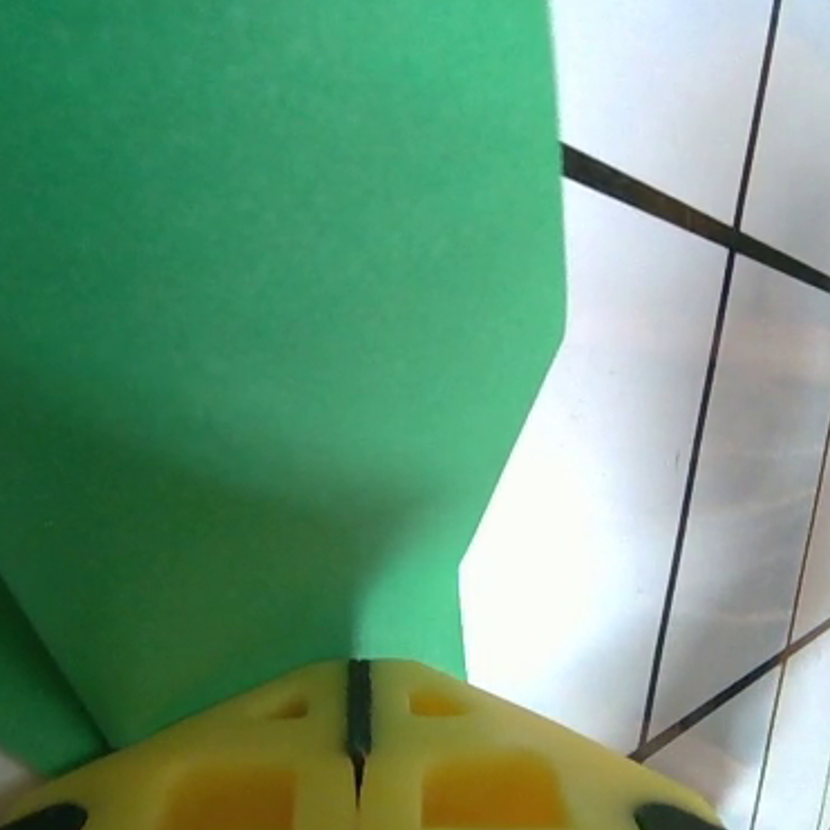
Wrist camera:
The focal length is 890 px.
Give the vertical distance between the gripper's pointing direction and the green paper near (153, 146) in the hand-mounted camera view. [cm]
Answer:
5.9 cm up.
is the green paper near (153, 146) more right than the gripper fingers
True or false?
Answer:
False.
